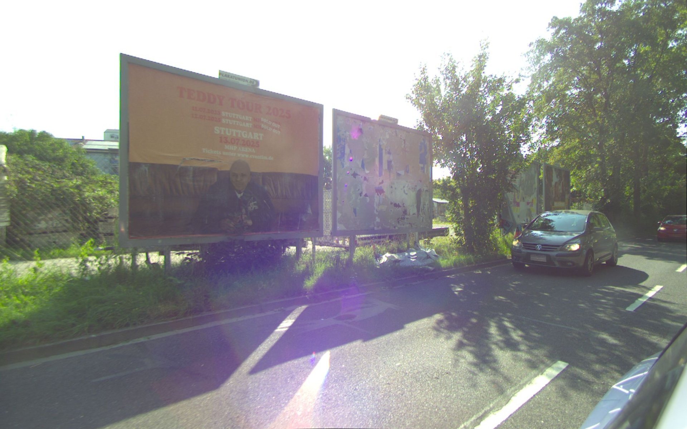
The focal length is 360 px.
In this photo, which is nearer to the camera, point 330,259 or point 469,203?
point 330,259

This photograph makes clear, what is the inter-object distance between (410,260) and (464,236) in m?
3.57

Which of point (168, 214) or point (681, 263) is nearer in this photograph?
point (168, 214)

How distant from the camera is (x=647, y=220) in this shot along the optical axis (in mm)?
26555

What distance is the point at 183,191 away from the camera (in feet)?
18.9

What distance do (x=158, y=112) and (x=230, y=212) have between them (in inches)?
75.5

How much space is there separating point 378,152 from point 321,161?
1.84 meters

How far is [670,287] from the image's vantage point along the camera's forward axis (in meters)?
7.05

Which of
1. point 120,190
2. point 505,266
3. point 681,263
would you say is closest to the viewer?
point 120,190

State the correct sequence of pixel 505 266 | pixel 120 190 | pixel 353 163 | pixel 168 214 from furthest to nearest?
1. pixel 505 266
2. pixel 353 163
3. pixel 168 214
4. pixel 120 190

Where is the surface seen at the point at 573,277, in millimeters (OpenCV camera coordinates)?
(5287, 1453, 8023)

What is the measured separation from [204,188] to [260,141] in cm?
138

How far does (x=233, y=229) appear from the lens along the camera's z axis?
6.05m

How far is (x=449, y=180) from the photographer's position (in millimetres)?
10536

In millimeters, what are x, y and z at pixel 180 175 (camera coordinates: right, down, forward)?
(-2580, -545, 5789)

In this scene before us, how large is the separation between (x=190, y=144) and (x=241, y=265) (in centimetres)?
218

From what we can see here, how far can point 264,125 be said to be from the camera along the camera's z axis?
675 centimetres

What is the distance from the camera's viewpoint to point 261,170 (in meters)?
6.73

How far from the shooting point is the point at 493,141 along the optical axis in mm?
10812

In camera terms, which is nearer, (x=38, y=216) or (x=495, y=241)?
(x=38, y=216)

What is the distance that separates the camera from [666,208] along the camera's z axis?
33.3 metres

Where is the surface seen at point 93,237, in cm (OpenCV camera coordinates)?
(-351, 37, 507)

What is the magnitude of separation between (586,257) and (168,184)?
29.7ft
